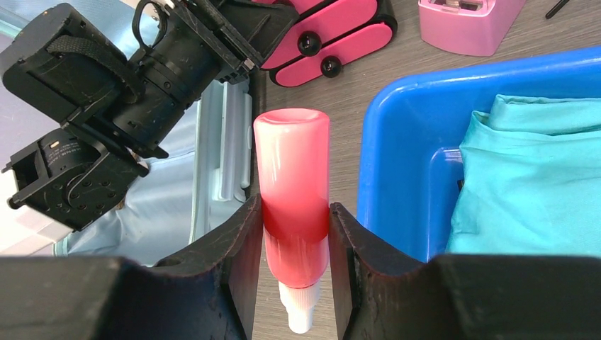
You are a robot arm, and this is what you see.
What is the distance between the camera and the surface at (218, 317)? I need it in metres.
~0.066m

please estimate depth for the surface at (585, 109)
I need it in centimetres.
~22.5cm

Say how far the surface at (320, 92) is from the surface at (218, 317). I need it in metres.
~0.440m

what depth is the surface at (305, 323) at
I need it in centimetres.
~16.9cm

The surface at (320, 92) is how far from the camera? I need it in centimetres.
~47.6cm

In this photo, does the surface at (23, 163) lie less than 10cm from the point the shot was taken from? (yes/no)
no

